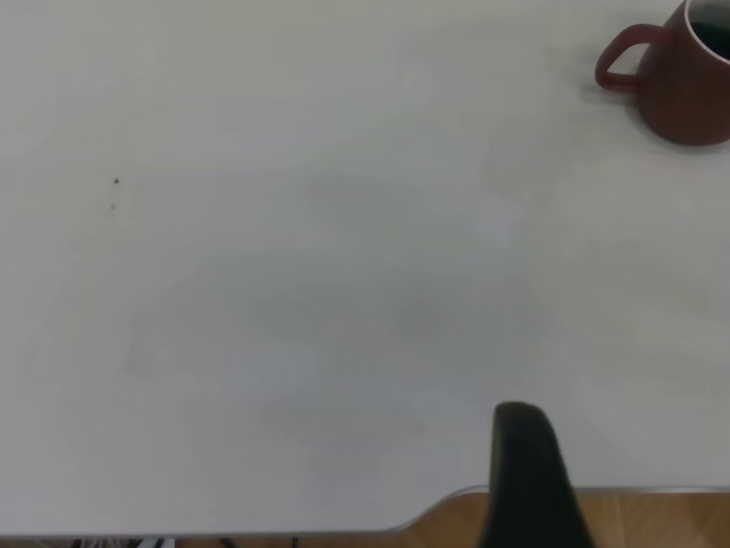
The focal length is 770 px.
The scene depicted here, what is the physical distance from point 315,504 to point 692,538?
936mm

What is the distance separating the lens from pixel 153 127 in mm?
560

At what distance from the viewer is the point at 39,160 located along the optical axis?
0.543m

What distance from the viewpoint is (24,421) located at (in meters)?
0.461

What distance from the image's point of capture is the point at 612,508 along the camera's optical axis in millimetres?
1178

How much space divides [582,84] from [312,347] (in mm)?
302

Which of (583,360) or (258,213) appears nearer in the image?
(583,360)

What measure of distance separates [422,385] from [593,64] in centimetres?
30.5

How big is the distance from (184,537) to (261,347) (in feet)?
0.391

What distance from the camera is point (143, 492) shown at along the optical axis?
1.463ft

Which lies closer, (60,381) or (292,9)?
(60,381)

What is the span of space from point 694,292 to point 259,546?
848 millimetres

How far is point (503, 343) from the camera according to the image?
0.498 m

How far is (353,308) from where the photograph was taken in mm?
504

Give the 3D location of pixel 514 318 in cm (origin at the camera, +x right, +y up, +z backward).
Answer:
(9.9, -3.0, -50.6)

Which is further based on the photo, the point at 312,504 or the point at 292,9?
the point at 292,9

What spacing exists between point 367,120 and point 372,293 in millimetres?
143

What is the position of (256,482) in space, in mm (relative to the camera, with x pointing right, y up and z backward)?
(-63, -122, -451)

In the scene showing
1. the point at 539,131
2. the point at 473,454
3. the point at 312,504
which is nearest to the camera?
the point at 473,454

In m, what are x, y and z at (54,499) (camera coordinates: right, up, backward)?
(-0.175, -0.127, -0.442)

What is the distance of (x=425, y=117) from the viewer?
0.577m

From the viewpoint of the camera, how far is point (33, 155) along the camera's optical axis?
1.785 ft

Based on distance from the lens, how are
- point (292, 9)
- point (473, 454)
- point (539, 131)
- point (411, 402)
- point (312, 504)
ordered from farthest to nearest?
point (292, 9) > point (539, 131) > point (411, 402) > point (312, 504) > point (473, 454)
